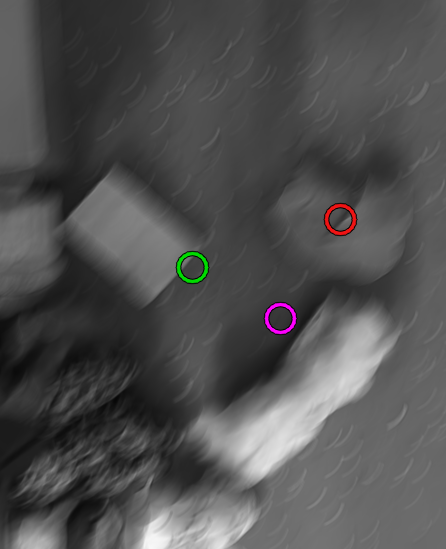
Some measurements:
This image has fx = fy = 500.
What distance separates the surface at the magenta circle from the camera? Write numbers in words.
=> thirty-one centimetres
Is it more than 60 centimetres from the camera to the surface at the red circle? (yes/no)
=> no
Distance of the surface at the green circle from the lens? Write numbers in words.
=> thirty centimetres
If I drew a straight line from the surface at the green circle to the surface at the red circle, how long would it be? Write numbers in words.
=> nine centimetres
